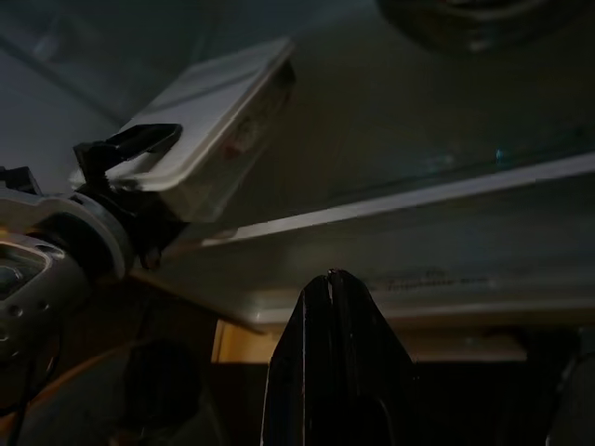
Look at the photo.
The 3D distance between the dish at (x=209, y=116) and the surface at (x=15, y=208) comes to 0.136 meters.
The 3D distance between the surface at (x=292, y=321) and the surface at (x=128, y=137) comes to 0.220 meters.
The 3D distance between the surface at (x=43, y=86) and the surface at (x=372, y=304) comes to 0.345 meters.
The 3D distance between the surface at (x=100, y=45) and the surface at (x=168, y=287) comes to 0.245 meters.
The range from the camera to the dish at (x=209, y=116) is 0.275 meters.
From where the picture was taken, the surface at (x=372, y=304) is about 0.090 meters away.
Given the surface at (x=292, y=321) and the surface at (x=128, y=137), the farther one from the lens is the surface at (x=128, y=137).
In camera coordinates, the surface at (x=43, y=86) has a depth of 0.313 meters.
